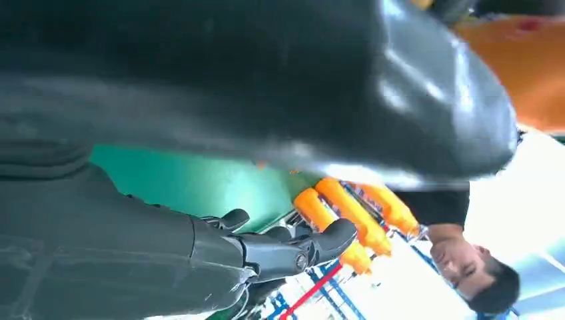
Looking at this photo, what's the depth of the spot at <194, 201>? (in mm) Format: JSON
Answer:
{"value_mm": 509}
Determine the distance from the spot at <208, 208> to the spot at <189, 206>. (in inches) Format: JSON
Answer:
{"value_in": 2}
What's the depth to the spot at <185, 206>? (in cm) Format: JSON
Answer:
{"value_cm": 50}
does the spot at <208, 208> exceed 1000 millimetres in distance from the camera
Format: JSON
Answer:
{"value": false}
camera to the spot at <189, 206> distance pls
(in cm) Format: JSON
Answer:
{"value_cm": 51}
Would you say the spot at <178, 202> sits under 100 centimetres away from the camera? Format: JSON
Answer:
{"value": true}
